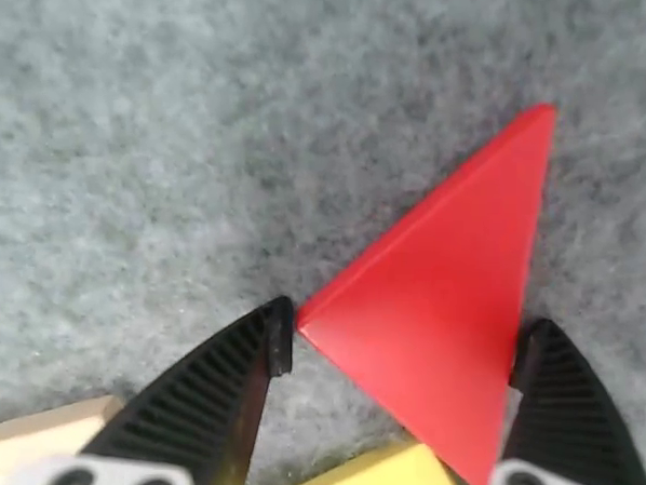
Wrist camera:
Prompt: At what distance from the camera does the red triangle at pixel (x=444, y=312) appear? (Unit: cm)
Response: 11 cm

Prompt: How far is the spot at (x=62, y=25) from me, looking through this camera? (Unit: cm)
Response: 10 cm

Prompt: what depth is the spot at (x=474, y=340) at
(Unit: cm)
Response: 11 cm

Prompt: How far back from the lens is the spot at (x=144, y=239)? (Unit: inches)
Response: 5 in

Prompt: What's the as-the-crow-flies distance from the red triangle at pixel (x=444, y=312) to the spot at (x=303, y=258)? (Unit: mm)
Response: 34 mm

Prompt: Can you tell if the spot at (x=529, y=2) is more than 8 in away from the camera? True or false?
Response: false

